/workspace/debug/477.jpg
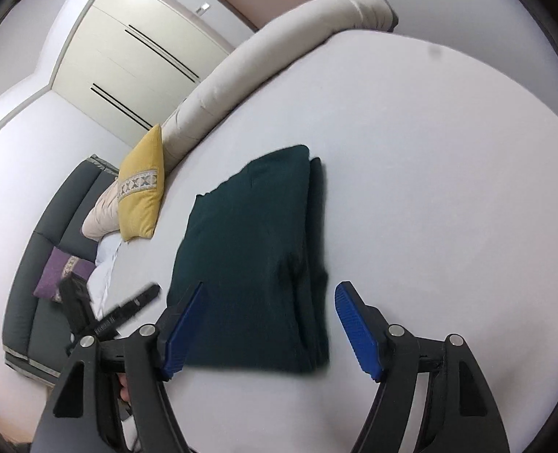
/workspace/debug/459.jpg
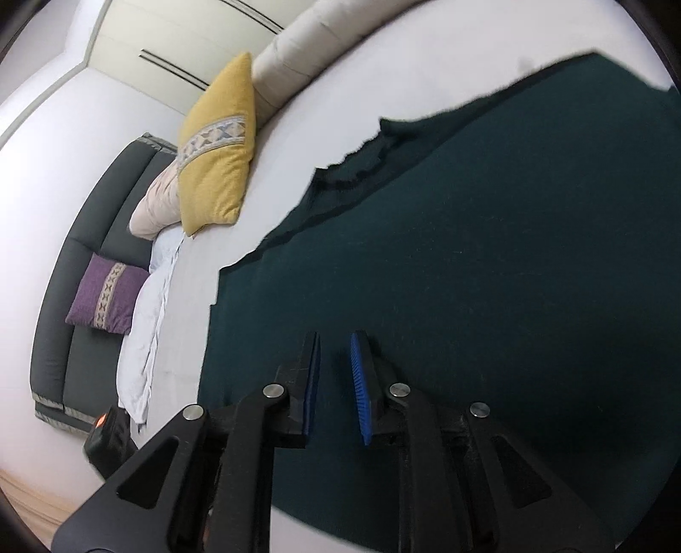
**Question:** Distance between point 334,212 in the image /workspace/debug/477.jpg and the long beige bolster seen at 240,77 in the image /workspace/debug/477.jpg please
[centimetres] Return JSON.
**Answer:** {"estimate_cm": 62.9}

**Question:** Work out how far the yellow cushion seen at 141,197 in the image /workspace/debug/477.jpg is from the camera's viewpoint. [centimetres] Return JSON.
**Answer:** {"estimate_cm": 70.3}

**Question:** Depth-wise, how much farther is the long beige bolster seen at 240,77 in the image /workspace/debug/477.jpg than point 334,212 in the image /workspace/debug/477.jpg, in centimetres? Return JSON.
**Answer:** {"estimate_cm": 39.0}

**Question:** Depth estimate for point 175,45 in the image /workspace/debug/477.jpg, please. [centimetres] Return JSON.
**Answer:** {"estimate_cm": 141.2}

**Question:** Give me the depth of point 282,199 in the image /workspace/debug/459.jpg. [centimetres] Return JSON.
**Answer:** {"estimate_cm": 32.3}

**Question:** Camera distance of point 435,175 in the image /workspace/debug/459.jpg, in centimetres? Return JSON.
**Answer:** {"estimate_cm": 13.4}

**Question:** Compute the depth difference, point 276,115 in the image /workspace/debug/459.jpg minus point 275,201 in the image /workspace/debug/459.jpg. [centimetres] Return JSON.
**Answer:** {"estimate_cm": 23.3}

